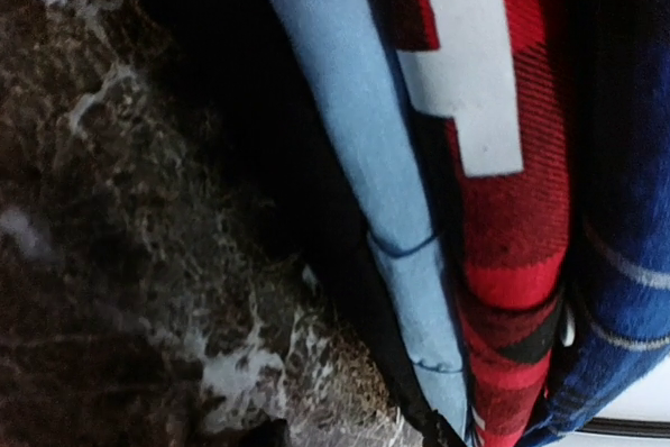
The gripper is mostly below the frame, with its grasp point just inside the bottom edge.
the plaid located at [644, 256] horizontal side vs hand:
right
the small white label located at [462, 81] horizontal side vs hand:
right
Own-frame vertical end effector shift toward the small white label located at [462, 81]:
up
